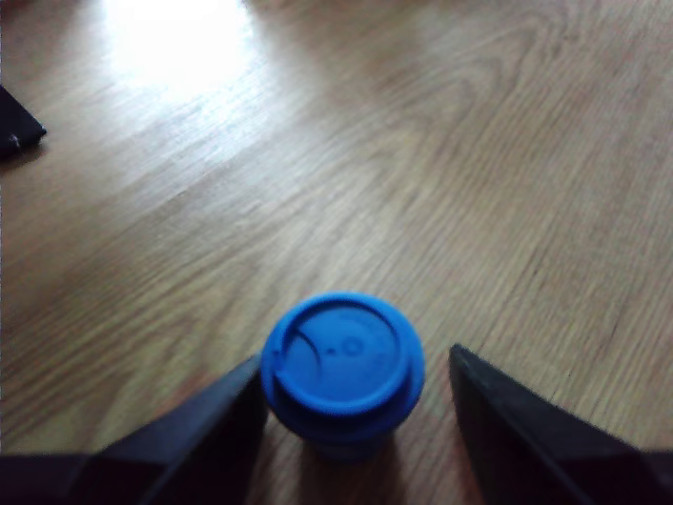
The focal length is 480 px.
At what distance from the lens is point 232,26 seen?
29.0 centimetres

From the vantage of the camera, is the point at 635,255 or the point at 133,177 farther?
the point at 133,177

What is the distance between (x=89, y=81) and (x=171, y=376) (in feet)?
0.61

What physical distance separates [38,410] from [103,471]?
100 millimetres

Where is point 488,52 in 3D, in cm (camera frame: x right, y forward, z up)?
(8.3, 25.9, 10.8)

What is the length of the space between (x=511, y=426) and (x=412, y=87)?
0.19 m

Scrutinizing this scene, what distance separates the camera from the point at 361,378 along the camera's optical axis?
0.10m

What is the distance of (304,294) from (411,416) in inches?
2.10

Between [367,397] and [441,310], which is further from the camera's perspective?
[441,310]

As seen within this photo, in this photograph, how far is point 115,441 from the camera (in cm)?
13.4

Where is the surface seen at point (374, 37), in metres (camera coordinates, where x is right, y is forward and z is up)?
(0.023, 0.276, 0.124)

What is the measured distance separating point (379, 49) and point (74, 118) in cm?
16.2

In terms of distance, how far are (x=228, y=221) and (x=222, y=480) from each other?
0.11m

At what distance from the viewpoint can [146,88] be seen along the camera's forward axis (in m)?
0.25

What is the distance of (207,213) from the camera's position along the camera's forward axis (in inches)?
7.49

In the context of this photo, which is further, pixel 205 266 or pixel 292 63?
pixel 292 63

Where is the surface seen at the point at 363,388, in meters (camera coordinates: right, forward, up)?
(0.006, 0.096, -0.027)

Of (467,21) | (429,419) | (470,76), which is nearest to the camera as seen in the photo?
(429,419)

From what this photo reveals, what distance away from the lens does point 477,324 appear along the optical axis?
0.15 meters

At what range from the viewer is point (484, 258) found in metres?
0.17

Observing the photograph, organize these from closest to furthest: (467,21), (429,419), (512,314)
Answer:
(429,419), (512,314), (467,21)

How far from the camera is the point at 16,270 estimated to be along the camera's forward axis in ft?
0.57

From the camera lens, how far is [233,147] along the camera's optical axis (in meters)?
0.22
